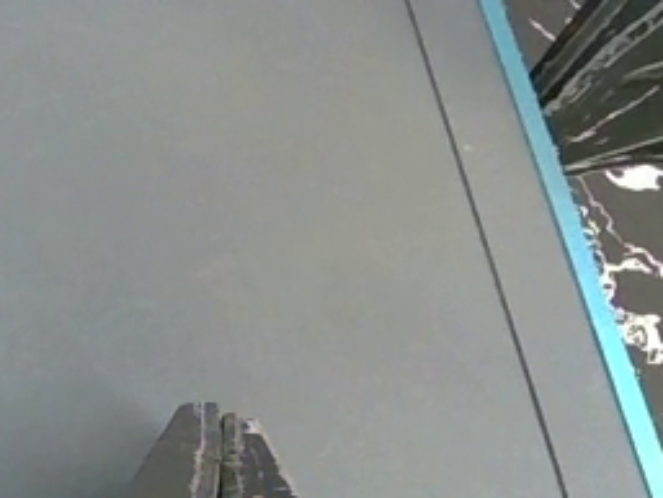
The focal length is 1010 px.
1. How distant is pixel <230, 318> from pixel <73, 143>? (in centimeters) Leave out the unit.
4.6
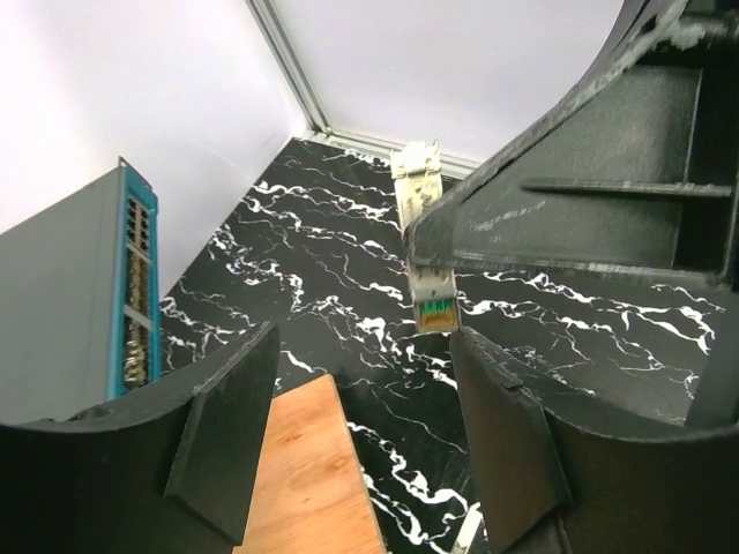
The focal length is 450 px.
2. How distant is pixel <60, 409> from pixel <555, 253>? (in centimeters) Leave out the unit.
28.4
